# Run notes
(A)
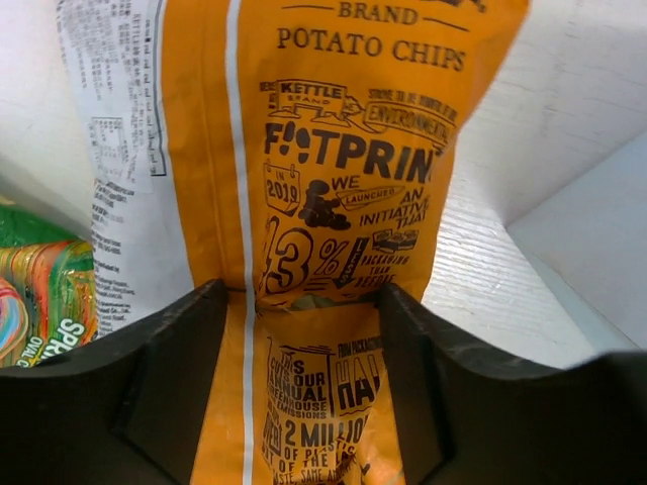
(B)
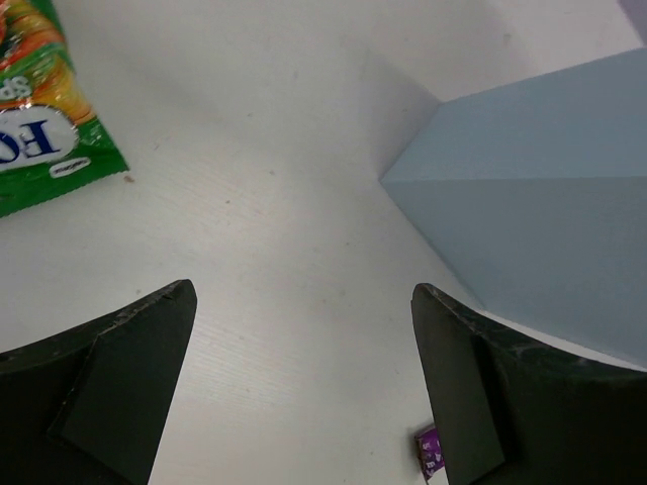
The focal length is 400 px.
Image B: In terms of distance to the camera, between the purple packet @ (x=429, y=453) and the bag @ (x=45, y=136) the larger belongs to the purple packet.
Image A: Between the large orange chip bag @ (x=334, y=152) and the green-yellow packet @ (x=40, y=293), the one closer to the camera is the large orange chip bag.
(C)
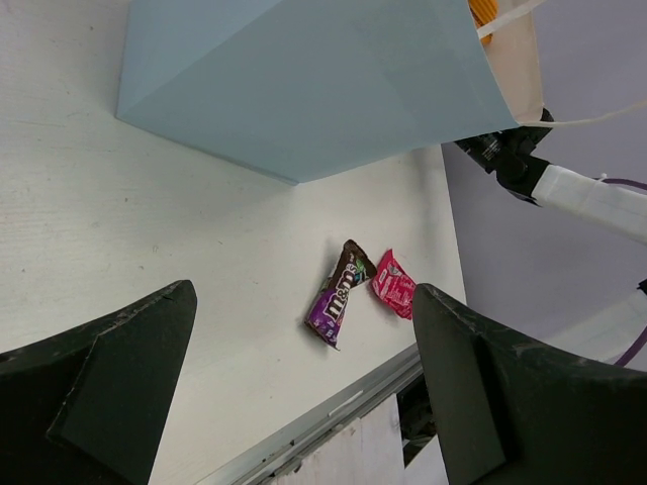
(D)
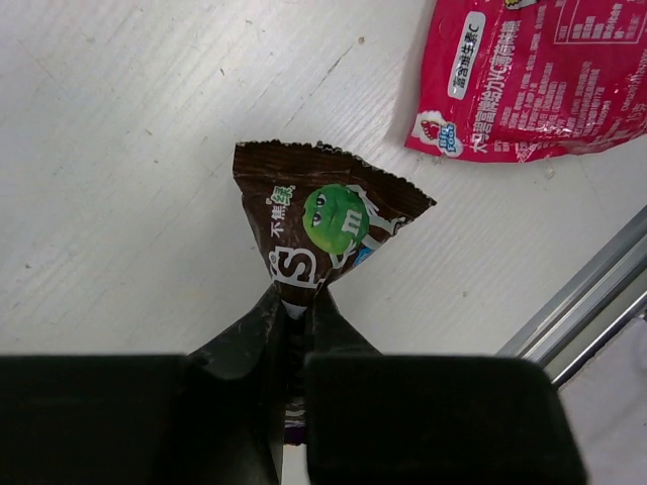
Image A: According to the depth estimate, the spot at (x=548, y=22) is 14.9 centimeters from the camera.
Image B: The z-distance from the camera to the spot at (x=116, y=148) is 25.6 centimeters.
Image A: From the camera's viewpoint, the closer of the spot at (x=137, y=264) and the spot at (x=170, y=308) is the spot at (x=170, y=308).
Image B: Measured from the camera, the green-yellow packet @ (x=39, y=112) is 22.6 centimeters away.
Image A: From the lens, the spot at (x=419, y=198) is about 11.4 centimeters away.
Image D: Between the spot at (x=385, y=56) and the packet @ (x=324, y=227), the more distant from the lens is the spot at (x=385, y=56).
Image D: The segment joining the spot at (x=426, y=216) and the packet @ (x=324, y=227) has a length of 7.7 centimeters.
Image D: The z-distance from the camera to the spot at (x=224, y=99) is 14.5 centimeters.
